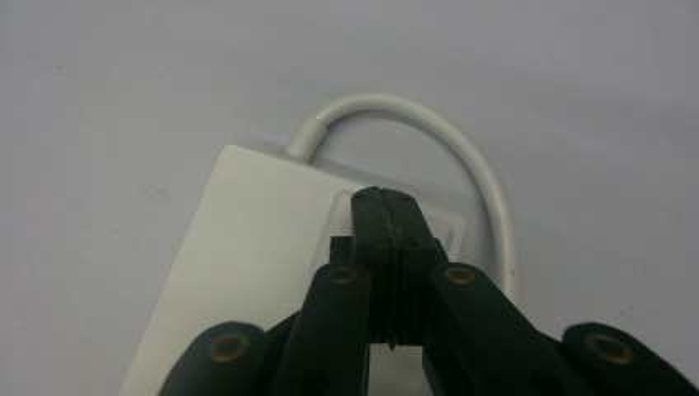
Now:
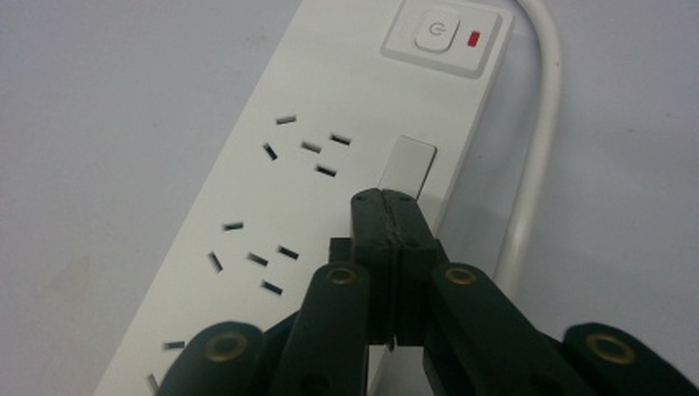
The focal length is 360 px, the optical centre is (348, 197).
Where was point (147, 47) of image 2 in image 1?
[0, 194]
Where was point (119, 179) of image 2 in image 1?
out of view
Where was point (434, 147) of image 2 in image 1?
out of view
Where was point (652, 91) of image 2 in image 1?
[605, 281]
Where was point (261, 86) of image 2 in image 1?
[158, 312]
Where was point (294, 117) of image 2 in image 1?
hidden
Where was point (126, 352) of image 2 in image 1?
out of view
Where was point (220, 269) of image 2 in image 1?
out of view
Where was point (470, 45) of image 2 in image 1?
hidden
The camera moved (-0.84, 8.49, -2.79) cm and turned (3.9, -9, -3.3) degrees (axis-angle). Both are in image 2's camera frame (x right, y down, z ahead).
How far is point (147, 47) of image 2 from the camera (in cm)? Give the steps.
Same point in image 1: (0, 194)
Lens distortion: small
With the camera's turn undone = (0, 194) rotated by (-3.9, 9, 3.3) degrees = (96, 201)
Disparity in y = 201 - 47 = 154 px
Pixels from centre = 201 - 197 = 4 px
Depth = (focal length × move down - pixels from centre × move ahead) / disparity = (360 × 8.49 - 4 × (-2.79)) / 154 = (3056.4 - (-11.16)) / 154 = 3067.56 / 154 = 19.9 cm
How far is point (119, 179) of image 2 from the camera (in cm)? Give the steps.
Same point in image 1: out of view, so can't triangulate
Depth ≈ 17.6 cm
